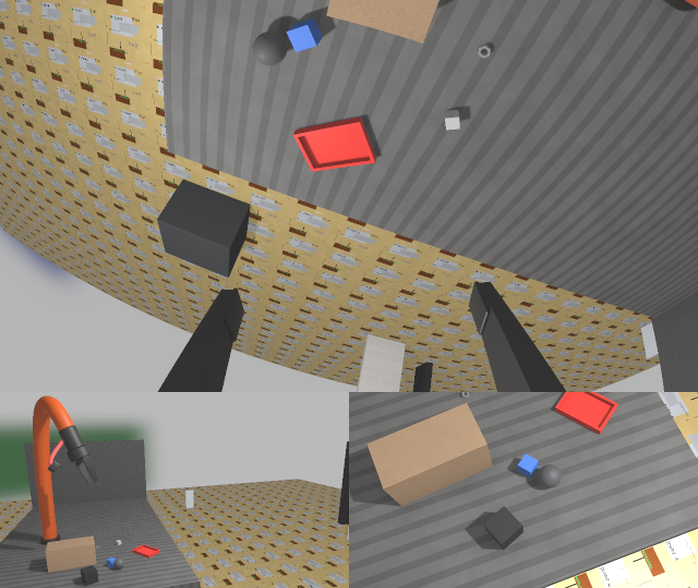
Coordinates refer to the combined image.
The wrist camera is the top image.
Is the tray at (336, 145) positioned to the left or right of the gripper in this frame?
left
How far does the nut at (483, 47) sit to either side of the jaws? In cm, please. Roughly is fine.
Around 14 centimeters right.
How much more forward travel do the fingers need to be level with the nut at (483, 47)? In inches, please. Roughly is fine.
Roughly 11 inches ahead of the tips.
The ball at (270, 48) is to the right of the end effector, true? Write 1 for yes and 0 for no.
0
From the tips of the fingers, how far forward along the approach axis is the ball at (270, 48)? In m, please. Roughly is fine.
That'd be 0.28 meters.
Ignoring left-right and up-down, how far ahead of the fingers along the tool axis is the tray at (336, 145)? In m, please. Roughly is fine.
0.35 meters from the fingertips.
